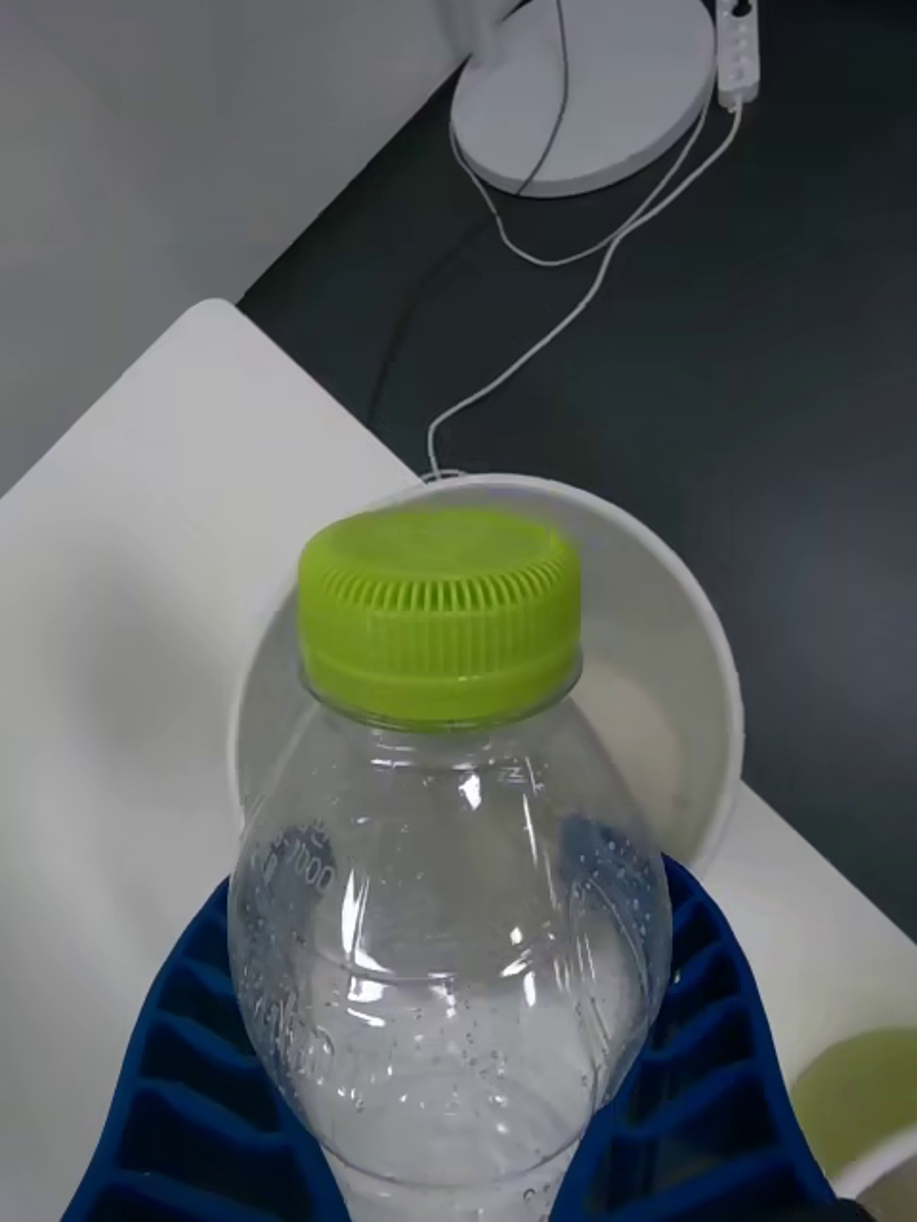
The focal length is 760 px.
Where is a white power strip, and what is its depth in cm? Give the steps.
Location: (742, 48)
Endpoints: (718, 56), (760, 55)
Apparent size = sqrt((760 - 718)^2 + (56 - 55)^2) = 42 px
Actual size ≈ 8.1 cm
Depth = focal length * actual size / apparent size = 760 * 8.1 / 42 = 146.6 cm
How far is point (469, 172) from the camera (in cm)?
170.3
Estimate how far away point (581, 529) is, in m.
0.320
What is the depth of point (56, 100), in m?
1.273
